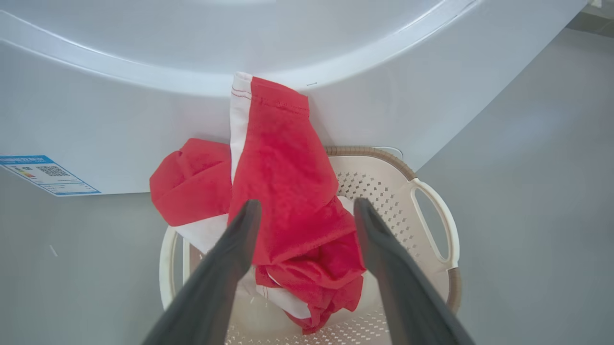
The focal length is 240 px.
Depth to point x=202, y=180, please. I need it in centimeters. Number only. 23.2
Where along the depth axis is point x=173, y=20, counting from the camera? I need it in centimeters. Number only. 17.2
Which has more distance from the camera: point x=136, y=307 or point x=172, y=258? point x=136, y=307
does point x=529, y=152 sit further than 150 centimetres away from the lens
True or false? False.
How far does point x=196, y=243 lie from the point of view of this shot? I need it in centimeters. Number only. 22.8
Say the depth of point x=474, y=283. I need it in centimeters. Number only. 41.1
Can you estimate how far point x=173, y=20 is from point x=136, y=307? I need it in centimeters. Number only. 37.7
